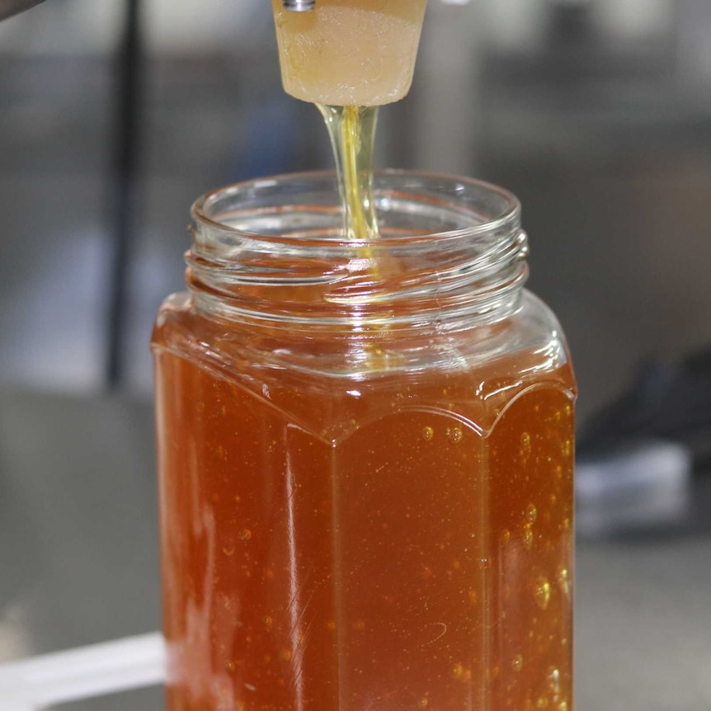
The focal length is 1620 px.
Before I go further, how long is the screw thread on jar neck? Estimated 2.4 inches.
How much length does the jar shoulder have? That's around 2.9 inches.
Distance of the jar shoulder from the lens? About 11.1 inches from the camera.
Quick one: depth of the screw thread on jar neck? The depth is 11.1 inches.
